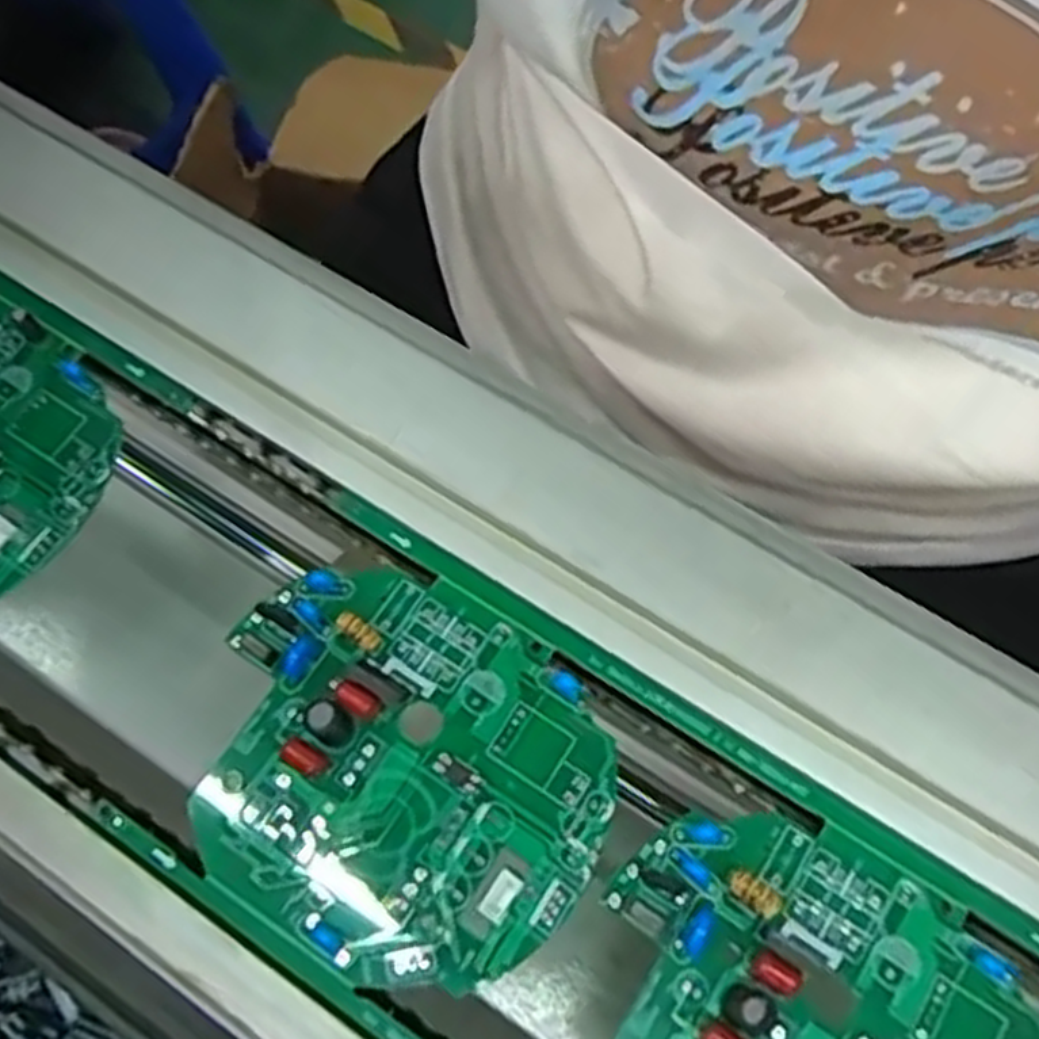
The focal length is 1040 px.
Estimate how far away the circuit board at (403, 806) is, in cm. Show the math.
Endpoints: (188, 797), (617, 797)
Physical size ≈ 9.7 cm
Apparent size = 617 − 188 = 429 px
Distance = focal length × physical size ÷ apparent size = 1040 × 9.7 ÷ 429 = 23.5 cm
